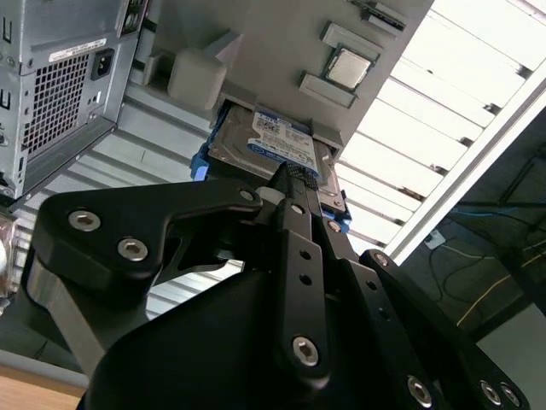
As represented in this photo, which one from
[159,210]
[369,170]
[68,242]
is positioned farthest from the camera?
[369,170]

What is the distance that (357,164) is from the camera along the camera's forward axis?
386mm

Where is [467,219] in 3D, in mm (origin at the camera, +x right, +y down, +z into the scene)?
(797, 67, 1363)

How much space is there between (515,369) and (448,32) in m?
1.815

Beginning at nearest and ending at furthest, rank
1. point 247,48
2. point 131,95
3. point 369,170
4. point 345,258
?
point 345,258
point 247,48
point 131,95
point 369,170

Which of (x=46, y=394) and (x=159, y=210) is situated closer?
(x=159, y=210)

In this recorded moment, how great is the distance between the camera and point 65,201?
76 millimetres

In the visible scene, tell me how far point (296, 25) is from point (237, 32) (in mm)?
54

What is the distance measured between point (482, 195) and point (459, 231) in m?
0.181

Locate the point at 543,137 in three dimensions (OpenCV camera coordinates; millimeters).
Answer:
(959, -233, 1177)

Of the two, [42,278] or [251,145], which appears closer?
[42,278]

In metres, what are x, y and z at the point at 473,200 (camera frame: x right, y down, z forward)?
(0.799, -0.012, 1.324)

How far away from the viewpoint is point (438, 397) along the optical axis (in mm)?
65

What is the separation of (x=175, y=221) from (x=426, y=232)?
0.409 metres

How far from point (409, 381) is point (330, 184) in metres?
0.198

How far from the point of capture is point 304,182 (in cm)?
15.5

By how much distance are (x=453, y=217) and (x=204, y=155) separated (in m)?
1.386

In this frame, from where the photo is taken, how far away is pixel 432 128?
361 mm

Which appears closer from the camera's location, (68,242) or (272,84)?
(68,242)

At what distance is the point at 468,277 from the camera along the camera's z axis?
5.104ft

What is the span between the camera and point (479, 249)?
1.454 m

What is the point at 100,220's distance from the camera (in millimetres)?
75

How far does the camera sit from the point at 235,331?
70 mm
